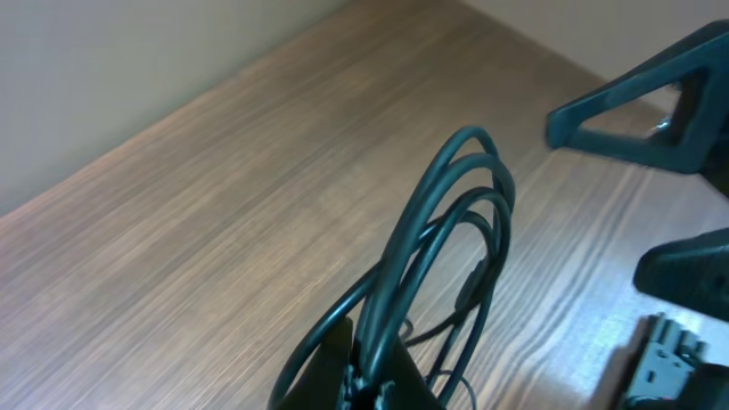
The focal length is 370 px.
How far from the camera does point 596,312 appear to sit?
0.487 metres

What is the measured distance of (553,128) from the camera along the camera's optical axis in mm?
166

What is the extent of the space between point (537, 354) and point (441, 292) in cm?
13.8

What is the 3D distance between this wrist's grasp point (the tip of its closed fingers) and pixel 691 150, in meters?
0.176

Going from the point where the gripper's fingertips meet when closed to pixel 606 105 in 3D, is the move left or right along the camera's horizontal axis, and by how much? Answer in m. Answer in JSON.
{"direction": "right", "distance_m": 0.104}

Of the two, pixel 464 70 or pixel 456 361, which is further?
pixel 464 70

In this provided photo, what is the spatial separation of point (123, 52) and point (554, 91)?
27.99 inches

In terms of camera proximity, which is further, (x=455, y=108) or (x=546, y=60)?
(x=546, y=60)

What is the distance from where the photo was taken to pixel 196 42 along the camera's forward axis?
0.583 meters

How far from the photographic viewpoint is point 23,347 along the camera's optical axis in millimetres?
420

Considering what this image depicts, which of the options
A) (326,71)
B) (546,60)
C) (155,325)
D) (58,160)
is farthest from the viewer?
(546,60)

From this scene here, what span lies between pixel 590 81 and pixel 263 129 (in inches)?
24.45

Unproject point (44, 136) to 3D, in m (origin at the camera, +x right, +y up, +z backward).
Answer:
(-0.431, 0.094, -0.492)

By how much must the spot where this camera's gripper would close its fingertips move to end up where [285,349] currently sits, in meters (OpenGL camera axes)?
(-0.094, -0.137, -0.343)

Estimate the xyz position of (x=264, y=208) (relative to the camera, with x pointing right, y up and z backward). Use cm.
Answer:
(-14.3, -0.4, -52.7)

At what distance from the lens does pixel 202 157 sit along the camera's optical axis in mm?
562

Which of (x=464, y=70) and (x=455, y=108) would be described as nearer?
(x=455, y=108)

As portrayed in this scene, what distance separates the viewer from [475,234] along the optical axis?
1.738 feet

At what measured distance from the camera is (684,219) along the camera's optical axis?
56.7 centimetres

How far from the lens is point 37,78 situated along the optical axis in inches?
17.51

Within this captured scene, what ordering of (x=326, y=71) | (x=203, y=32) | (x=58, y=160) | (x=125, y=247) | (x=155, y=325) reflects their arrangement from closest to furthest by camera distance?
(x=155, y=325)
(x=125, y=247)
(x=58, y=160)
(x=203, y=32)
(x=326, y=71)

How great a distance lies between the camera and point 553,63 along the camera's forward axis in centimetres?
72.6

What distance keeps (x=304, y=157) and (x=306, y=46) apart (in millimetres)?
262

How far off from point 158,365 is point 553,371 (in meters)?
0.468

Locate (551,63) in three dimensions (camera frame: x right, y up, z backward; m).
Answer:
(0.370, 0.283, -0.726)

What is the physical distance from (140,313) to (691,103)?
535mm

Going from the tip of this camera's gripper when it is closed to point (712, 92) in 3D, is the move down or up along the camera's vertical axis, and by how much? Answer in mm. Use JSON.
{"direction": "up", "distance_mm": 81}
